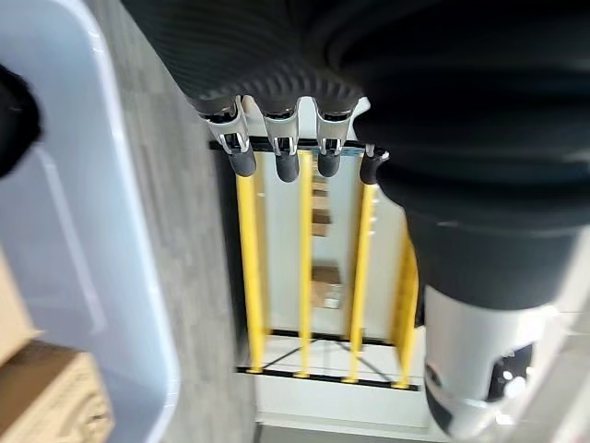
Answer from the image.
Prompt: the depth at the spot at pixel (507, 288)?
Response: The camera is separated from the spot at pixel (507, 288) by 6.4 cm.

Prompt: Determine whether the spot at pixel (161, 150) is positioned at a distance of less than 180 cm from the camera.
Response: yes

Prompt: What's the difference between how far the spot at pixel (28, 360) is and how far the spot at pixel (553, 299) is from the camera?
Response: The depth of the spot at pixel (28, 360) exceeds that of the spot at pixel (553, 299) by 20.1 cm.

Prompt: Compute the depth of the spot at pixel (386, 174) in camera coordinates.
Response: The spot at pixel (386, 174) sits 6.9 cm from the camera.

Prompt: Guess how far the spot at pixel (193, 37) is from the lens.
Response: From the viewpoint of this photo, the spot at pixel (193, 37) is 7.2 cm away.

